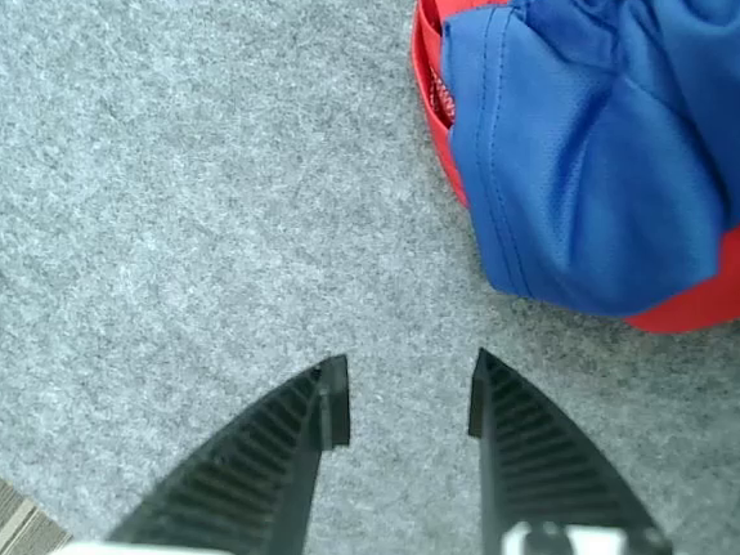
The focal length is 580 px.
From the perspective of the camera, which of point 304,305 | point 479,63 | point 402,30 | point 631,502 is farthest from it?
point 304,305

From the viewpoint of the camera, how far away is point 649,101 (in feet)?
0.44

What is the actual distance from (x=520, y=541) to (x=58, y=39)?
0.23 meters

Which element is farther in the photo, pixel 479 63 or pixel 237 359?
pixel 237 359

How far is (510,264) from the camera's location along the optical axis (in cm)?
19.0

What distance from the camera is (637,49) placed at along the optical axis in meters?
0.13

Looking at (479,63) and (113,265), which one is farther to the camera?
(113,265)

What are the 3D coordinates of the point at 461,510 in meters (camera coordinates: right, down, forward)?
(0.036, 0.092, 0.230)

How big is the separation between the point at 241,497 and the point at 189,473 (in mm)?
10

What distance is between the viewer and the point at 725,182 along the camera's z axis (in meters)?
0.13

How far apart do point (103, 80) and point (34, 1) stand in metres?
0.04

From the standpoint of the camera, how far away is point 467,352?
8.63 inches

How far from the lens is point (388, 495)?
23.3 cm

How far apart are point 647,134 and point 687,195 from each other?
0.02 metres

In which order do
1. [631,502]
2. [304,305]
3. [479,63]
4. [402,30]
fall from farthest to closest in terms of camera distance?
[304,305]
[402,30]
[479,63]
[631,502]

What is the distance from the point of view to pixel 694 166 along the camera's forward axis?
13.4 cm

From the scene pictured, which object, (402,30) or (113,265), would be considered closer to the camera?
(402,30)

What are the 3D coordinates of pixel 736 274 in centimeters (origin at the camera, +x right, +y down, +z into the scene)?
(10.2, -0.1, 16.0)

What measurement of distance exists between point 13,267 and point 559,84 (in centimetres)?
21.2

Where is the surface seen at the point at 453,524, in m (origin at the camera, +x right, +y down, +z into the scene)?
(0.033, 0.098, 0.232)

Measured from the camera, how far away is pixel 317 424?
0.390ft

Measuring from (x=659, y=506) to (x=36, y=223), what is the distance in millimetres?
263

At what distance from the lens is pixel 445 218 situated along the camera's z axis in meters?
0.21
